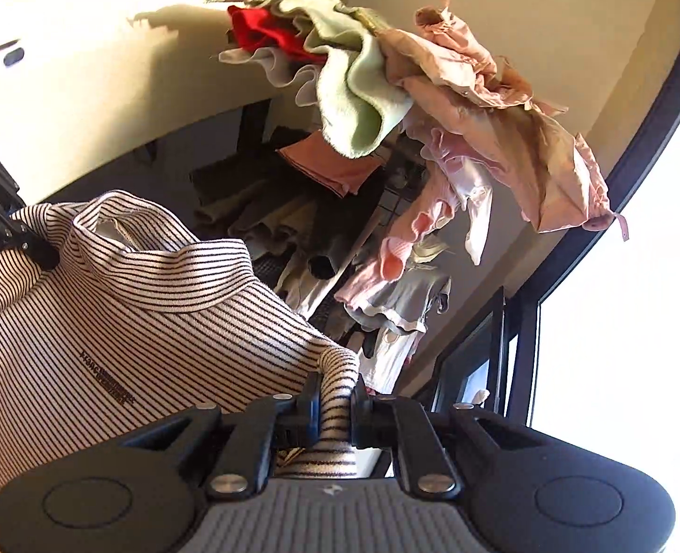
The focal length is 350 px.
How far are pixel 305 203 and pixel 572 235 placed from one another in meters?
1.04

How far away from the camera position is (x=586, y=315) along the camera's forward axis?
102.3cm

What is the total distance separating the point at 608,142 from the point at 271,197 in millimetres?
1153

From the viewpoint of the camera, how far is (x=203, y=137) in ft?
7.61

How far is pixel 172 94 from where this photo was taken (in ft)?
2.69

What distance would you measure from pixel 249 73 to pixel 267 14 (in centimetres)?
57.9

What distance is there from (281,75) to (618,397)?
1137mm

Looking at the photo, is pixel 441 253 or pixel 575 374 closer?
pixel 575 374

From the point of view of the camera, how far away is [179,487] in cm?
4.9

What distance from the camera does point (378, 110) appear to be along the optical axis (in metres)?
0.50

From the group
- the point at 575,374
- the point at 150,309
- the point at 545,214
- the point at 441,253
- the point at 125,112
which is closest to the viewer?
the point at 150,309

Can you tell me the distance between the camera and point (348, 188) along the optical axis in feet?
3.43

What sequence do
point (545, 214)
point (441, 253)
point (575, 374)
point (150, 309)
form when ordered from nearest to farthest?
point (150, 309) < point (545, 214) < point (575, 374) < point (441, 253)

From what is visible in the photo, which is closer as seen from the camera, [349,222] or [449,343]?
[349,222]

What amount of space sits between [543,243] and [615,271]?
0.37 m

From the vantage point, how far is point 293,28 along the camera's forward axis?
1.894 feet

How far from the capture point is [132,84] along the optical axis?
66.9 cm

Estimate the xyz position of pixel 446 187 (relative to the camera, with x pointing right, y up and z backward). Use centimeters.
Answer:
(24.6, 20.9, -77.4)

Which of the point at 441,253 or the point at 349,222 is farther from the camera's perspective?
the point at 441,253

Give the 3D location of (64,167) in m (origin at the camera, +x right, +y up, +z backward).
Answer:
(-0.663, 0.280, -0.626)

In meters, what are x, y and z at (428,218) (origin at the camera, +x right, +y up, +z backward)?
(0.213, 0.141, -0.829)

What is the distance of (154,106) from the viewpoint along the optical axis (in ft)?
2.59

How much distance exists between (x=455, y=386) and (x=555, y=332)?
0.73 metres
